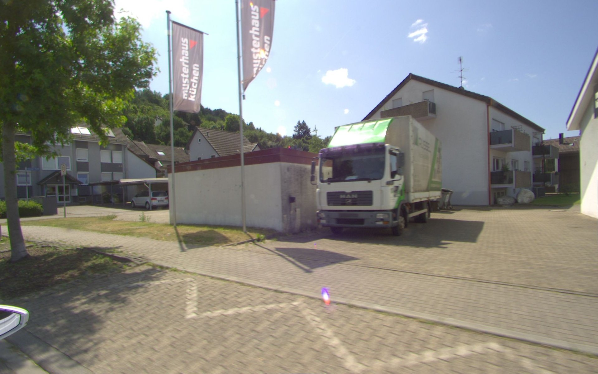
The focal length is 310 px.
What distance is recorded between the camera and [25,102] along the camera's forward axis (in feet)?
18.0

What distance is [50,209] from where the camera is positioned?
22423 millimetres

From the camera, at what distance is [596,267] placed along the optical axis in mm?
5087

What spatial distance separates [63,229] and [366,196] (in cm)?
1068

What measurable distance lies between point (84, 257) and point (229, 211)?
4799 millimetres

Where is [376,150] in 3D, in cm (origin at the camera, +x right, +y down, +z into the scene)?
(204, -107, 811)

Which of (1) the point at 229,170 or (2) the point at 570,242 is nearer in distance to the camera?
(2) the point at 570,242

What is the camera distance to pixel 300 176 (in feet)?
33.4

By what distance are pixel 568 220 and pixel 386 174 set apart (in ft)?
32.9

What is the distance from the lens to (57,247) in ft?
24.1

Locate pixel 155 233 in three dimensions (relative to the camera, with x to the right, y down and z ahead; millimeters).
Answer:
(-4332, 1173, 9201)

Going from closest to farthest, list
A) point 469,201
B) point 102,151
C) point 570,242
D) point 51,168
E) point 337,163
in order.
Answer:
point 570,242 → point 337,163 → point 469,201 → point 51,168 → point 102,151

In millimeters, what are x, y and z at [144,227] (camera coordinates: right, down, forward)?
(-5414, 1160, 10677)

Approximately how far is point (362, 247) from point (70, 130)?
7.06 metres

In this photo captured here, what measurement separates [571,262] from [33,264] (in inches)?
392

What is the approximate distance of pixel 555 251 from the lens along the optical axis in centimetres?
655

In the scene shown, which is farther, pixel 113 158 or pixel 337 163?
pixel 113 158

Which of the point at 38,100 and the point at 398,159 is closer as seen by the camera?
the point at 38,100

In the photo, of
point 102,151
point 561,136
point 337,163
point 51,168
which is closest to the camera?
point 337,163

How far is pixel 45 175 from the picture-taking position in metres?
32.3

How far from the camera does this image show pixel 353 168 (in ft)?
32.7

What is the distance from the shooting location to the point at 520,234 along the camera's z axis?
9.06m

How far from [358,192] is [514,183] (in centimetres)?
1857
